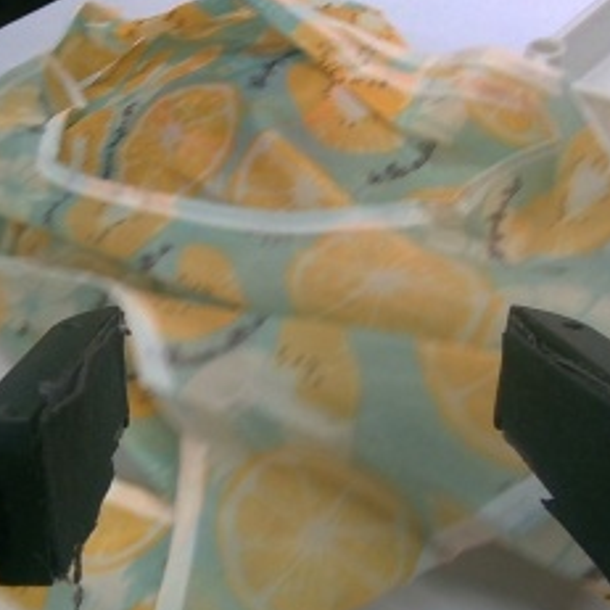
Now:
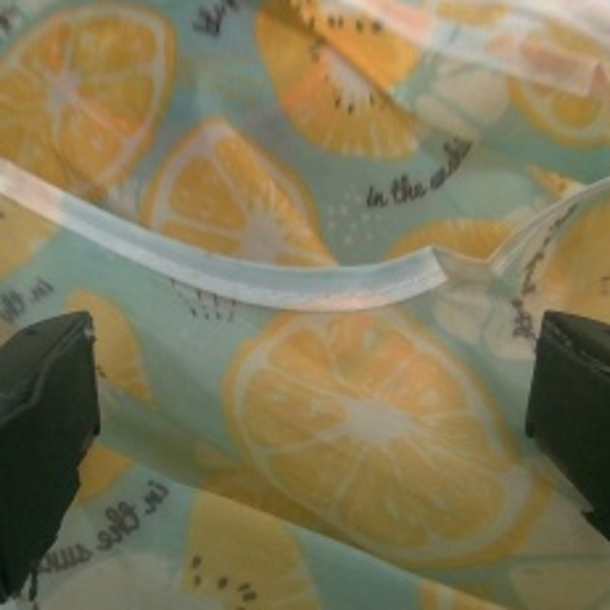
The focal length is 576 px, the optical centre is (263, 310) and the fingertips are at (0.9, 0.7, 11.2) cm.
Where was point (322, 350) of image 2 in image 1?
[349, 251]
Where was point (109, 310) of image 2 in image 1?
[208, 252]
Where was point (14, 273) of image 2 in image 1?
[147, 244]
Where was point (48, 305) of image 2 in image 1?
[170, 256]
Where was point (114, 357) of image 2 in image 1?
[214, 278]
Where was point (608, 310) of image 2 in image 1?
[550, 237]
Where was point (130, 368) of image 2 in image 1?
[226, 282]
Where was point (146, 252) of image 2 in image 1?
[231, 220]
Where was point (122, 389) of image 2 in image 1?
[223, 296]
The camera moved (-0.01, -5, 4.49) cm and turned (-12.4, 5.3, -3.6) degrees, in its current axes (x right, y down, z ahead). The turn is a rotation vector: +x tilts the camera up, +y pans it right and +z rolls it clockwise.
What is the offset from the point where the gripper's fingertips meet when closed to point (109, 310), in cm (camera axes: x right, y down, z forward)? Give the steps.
Same point in image 1: (208, 252)
Lens distortion: small
With the camera's turn undone = (208, 252) rotated by (12.4, -5.3, 3.6) degrees = (158, 114)
Disparity in y = 114 - 310 = -196 px
Pixels from centre = 114 - 310 = -196 px
Depth = (focal length * move down - pixels from centre * move ahead) / disparity = (576 * (-5) - (-196) * 4.49) / (-196) = (-2880 - (-880.04)) / (-196) = -1999.96 / (-196) = 10.2 cm
Right of the camera = (x - centre x) * depth / focal length = (109 - 263) * 10.2 / 576 = -2.7 cm
Down from the camera = (y - centre y) * depth / focal length = (310 - 310) * 10.2 / 576 = 0.0 cm
From the fingertips = (right, down, depth) - fingertips = (-2.7, 0.0, 10.2) - (0.9, 0.7, 11.2) = (-3.6, -0.7, -1.0) cm
Would the fingertips close on that exact spot? maybe
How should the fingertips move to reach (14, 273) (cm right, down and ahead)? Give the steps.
Same point in image 1: (147, 244)
Lens distortion: small
With the camera's turn undone = (147, 244) rotated by (12.4, -5.3, 3.6) degrees = (91, 99)
Disparity in y = 99 - 273 = -174 px
Pixels from centre = 99 - 310 = -211 px
Depth = (focal length * move down - pixels from centre * move ahead) / disparity = (576 * (-5) - (-211) * 4.49) / (-174) = (-2880 - (-947.39)) / (-174) = -1932.61 / (-174) = 11.1 cm
Right of the camera = (x - centre x) * depth / focal length = (14 - 263) * 11.1 / 576 = -4.8 cm
Down from the camera = (y - centre y) * depth / focal length = (273 - 310) * 11.1 / 576 = -0.7 cm
From the fingertips = (right, down, depth) - fingertips = (-4.8, -0.7, 11.1) - (0.9, 0.7, 11.2) = (-5.7, -1.4, -0.1) cm
Would the fingertips close on that exact spot? no
